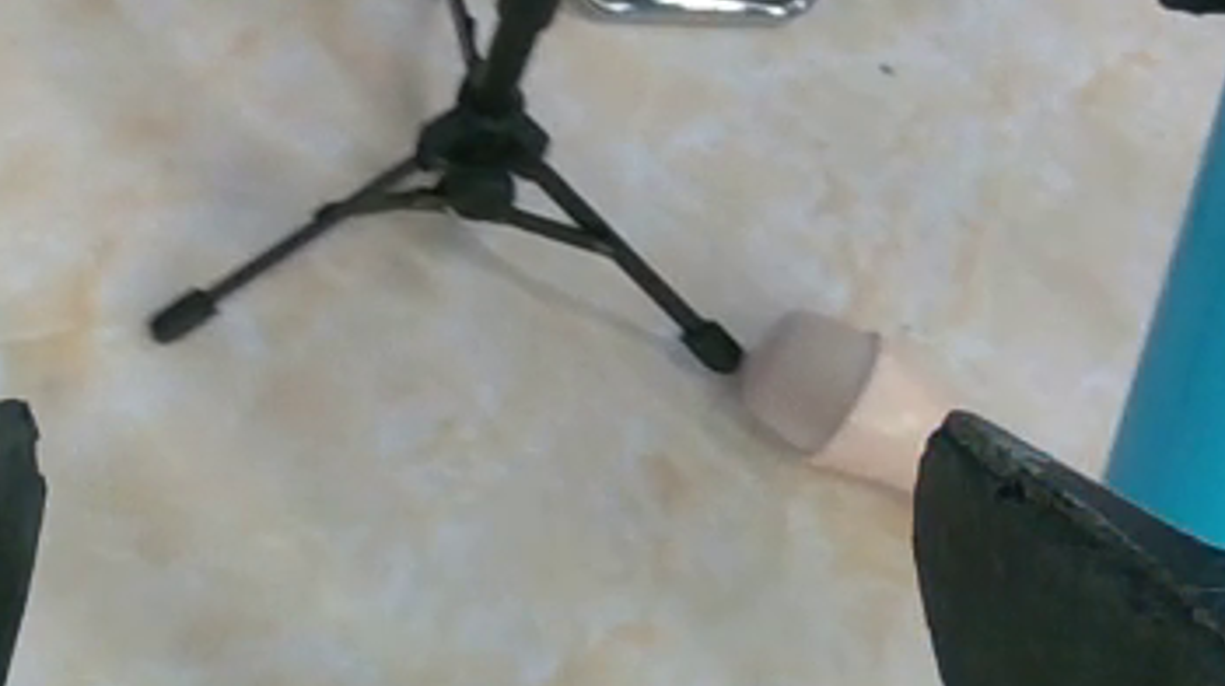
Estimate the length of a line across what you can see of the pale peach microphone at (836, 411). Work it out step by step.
True size ~ 4.7 cm
Edges: (812, 463), (874, 333)
Size in pixels = sqrt((874 - 812)**2 + (463 - 333)**2) = 144 px
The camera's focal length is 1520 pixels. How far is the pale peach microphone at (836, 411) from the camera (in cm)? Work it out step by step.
Depth = focal length * true size / size in pixels = 1520 * 4.7 / 144 = 49.6 cm
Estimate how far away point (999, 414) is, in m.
0.549
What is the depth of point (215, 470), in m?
0.482
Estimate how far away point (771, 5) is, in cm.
60.6
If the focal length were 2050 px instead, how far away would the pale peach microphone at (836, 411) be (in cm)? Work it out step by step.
Depth = focal length * true size / size in pixels = 2050 * 4.7 / 144 = 66.9 cm
